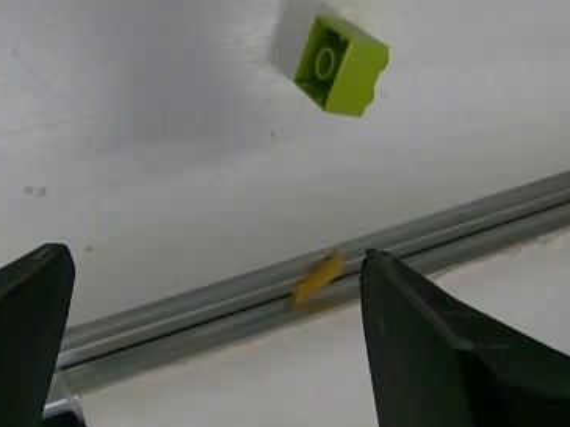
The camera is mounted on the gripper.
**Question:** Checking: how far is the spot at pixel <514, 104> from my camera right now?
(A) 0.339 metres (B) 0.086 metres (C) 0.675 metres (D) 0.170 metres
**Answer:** (A)

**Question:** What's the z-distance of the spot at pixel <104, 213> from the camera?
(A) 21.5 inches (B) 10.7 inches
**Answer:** (B)

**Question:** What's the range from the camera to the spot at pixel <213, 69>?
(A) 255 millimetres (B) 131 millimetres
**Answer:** (A)

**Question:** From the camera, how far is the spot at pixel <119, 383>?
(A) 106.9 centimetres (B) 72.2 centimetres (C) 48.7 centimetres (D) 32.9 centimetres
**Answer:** (D)

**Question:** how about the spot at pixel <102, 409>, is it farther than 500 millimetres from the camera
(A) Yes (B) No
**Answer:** (B)

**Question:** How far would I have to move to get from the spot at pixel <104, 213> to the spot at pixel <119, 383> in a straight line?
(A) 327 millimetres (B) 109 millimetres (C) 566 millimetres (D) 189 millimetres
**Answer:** (B)

